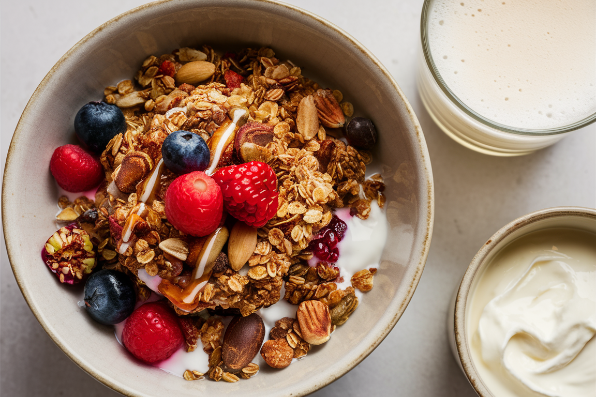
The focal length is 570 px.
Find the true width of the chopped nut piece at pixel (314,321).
~1.1 cm
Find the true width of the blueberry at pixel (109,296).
~1.7 cm
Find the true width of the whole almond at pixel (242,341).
~1.3 cm
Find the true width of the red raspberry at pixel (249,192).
~2.1 cm
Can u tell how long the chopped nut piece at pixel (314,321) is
~1.6 cm
